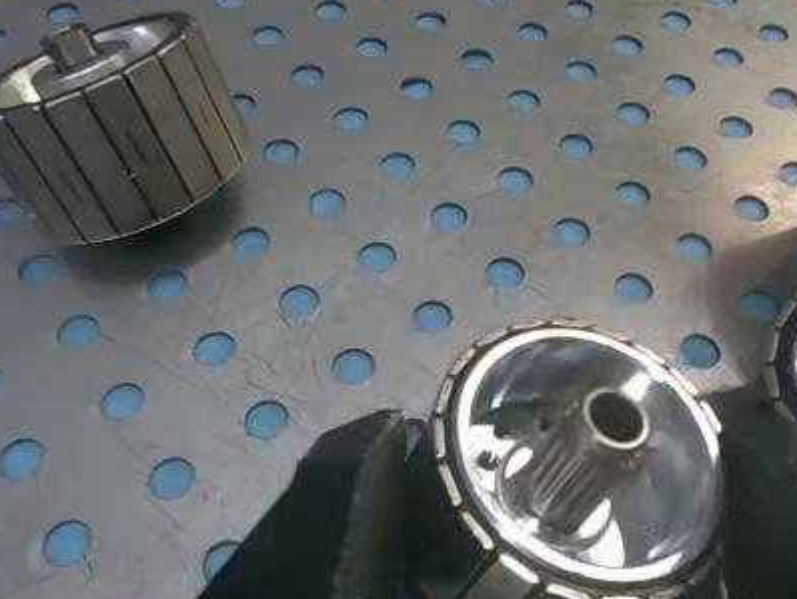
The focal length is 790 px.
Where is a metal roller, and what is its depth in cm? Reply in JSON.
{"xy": [111, 131], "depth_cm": 10.7}
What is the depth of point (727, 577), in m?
0.101
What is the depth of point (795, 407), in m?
0.095
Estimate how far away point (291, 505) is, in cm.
8.9
